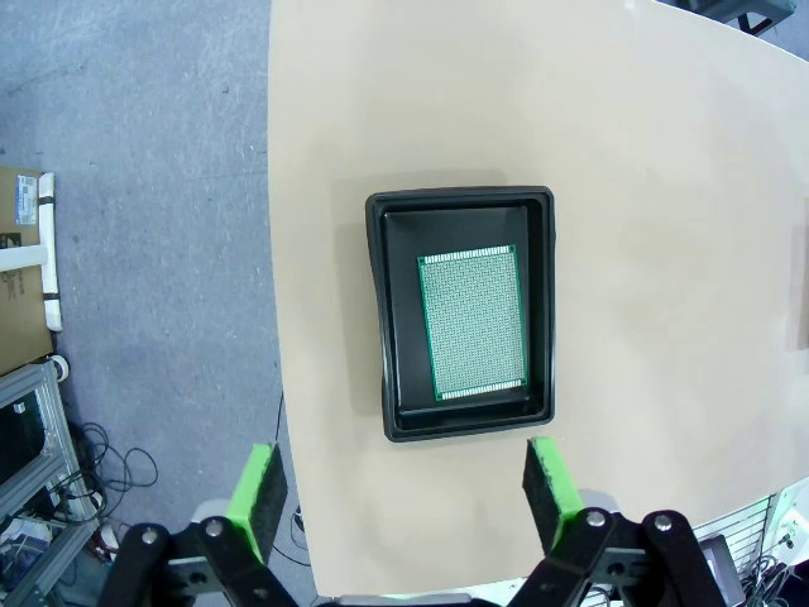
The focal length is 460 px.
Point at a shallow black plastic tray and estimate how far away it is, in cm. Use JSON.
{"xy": [411, 224], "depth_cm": 34.2}
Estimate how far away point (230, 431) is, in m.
1.263
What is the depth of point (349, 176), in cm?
33.5
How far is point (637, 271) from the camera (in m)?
0.373
